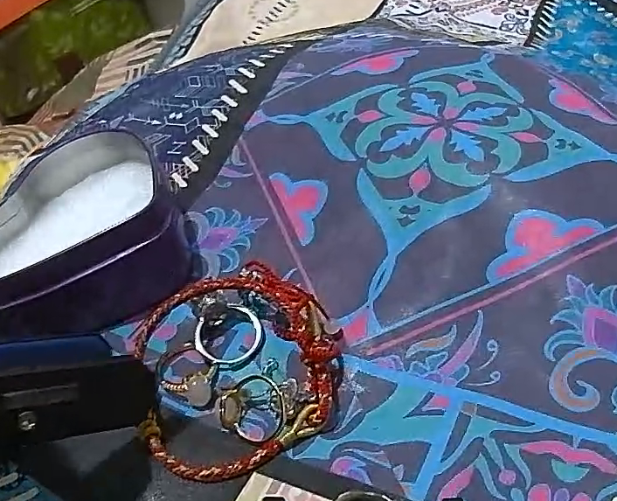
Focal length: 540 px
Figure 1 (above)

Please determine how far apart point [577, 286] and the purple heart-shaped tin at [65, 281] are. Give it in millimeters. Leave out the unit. 161
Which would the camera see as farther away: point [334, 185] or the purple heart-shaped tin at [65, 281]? point [334, 185]
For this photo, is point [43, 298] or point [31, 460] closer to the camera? point [31, 460]
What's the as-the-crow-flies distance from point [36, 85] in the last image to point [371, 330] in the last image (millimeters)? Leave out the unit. 1719
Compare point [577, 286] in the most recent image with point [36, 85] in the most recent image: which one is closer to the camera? point [577, 286] in the most recent image
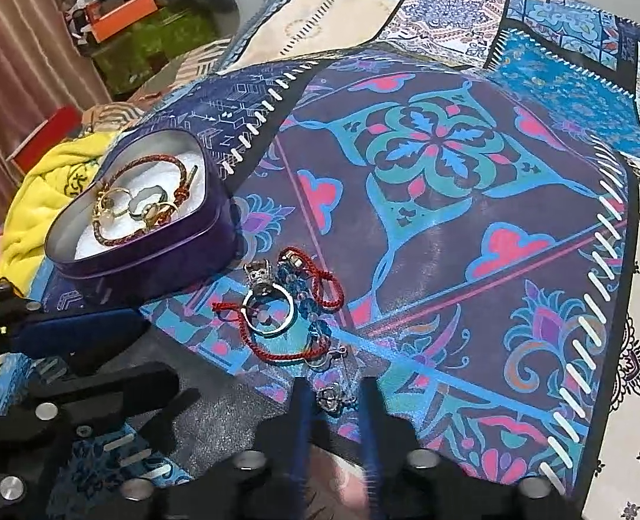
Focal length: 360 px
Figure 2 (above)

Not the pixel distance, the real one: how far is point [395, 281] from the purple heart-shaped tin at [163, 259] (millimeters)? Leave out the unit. 95
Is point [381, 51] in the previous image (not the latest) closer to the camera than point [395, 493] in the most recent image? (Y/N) N
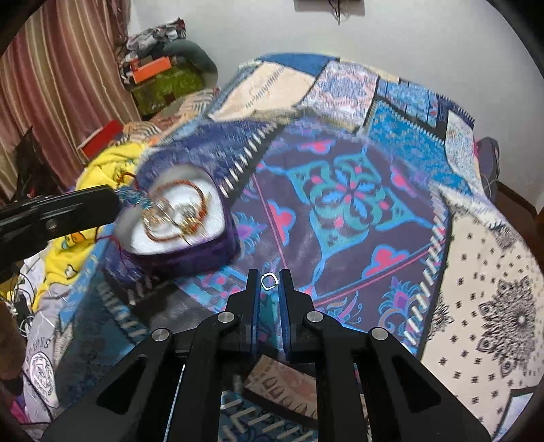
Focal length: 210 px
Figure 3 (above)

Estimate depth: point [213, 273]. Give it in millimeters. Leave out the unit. 154
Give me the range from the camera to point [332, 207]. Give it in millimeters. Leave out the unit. 165
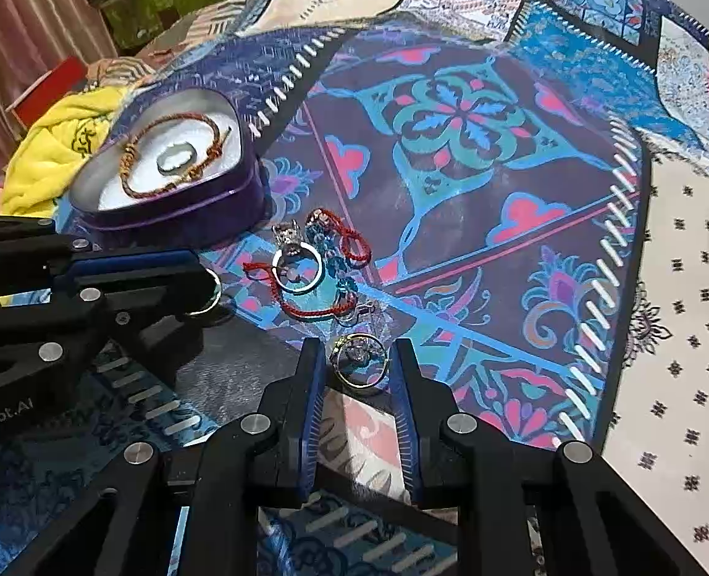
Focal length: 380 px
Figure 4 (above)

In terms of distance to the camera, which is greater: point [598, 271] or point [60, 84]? point [60, 84]
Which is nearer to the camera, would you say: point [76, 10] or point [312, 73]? point [312, 73]
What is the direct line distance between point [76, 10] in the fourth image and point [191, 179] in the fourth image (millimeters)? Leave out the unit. 1872
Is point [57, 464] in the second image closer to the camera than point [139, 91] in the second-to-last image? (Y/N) Y
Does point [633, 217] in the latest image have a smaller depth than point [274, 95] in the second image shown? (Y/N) Y
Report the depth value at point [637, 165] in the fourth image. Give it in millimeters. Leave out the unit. 149
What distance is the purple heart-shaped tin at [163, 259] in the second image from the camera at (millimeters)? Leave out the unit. 142
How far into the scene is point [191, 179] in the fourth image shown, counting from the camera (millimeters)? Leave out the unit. 159
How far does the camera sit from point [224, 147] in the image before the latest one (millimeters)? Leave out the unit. 223
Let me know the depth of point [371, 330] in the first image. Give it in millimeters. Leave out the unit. 159
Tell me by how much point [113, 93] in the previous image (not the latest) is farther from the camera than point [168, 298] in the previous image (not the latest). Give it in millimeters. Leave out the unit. 979
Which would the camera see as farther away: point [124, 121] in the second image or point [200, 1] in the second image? point [200, 1] in the second image
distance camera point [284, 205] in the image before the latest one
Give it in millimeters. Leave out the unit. 178
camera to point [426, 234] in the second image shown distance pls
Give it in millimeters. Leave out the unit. 146
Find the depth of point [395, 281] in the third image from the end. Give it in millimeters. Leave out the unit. 141
